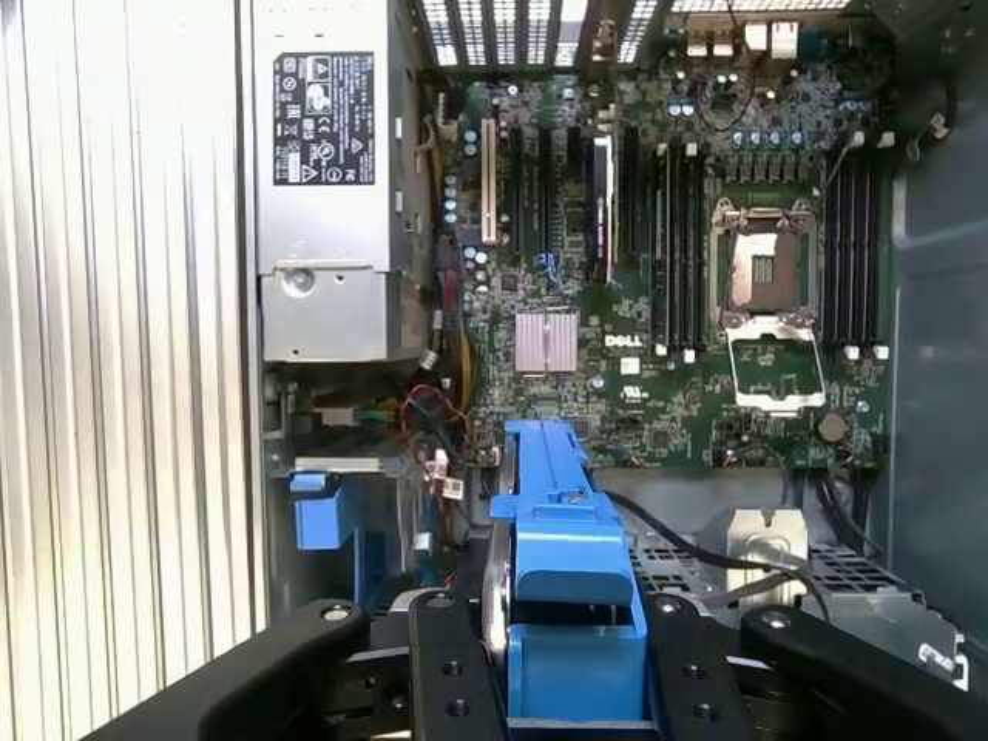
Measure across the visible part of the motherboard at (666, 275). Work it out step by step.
Physical span ≈ 29.3 cm
Opposite edges: (666, 59), (666, 465)
Apparent span = 465 - 59 = 406 px
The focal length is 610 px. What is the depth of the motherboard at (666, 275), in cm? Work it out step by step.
Distance = focal length · physical span / apparent span = 610 · 29.3 / 406 = 44.0 cm
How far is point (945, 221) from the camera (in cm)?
39.2
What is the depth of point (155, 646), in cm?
48.8
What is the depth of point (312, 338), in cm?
30.5
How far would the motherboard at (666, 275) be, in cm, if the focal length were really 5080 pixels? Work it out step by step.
Distance = focal length · physical span / apparent span = 5080 · 29.3 / 406 = 366.6 cm
